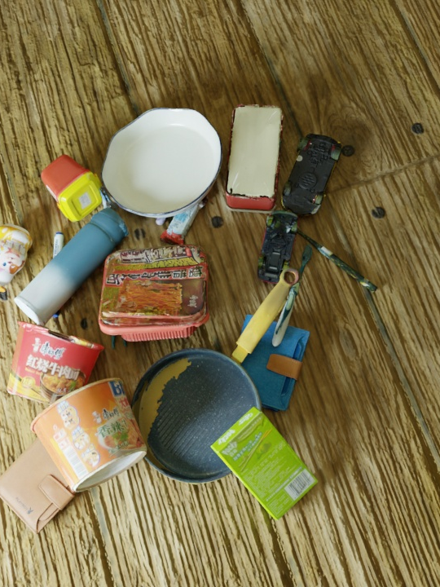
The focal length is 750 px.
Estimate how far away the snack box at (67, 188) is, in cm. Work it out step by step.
Edge pixels: (56, 158), (91, 212)
Actual size across the line of sight ≈ 10.8 cm
Size in pixels = √((91 − 56)² + (212 − 158)²) = 64 px
Distance = focal length × actual size / size in pixels = 750 × 10.8 / 64 = 126.6 cm
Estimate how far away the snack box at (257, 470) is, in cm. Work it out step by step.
Edge pixels: (233, 424), (299, 500)
Actual size across the line of sight ≈ 14.3 cm
Size in pixels = √((299 − 233)² + (500 − 424)²) = 101 px
Distance = focal length × actual size / size in pixels = 750 × 14.3 / 101 = 106.2 cm
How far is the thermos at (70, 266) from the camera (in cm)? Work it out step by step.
Edge pixels: (119, 215), (25, 315)
Actual size across the line of sight ≈ 22.1 cm
Size in pixels = √((119 − 25)² + (315 − 215)²) = 137 px
Distance = focal length × actual size / size in pixels = 750 × 22.1 / 137 = 121.0 cm
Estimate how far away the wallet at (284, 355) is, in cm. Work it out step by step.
Edge pixels: (288, 326), (264, 407)
Actual size across the line of sight ≈ 13.1 cm
Size in pixels = √((288 − 264)² + (407 − 326)²) = 84 px
Distance = focal length × actual size / size in pixels = 750 × 13.1 / 84 = 117.0 cm
